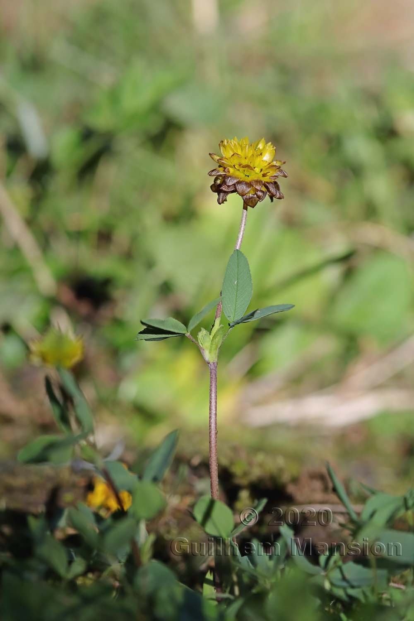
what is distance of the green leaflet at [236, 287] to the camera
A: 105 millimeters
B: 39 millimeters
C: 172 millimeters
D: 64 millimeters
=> C
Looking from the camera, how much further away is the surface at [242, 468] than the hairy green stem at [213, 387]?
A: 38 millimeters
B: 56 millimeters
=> B
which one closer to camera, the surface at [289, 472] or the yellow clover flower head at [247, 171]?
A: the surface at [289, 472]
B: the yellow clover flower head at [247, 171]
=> B
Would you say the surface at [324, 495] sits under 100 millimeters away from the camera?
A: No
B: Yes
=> A
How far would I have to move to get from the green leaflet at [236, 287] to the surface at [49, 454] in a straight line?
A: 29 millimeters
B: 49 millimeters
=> B
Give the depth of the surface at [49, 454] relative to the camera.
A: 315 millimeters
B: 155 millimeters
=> B
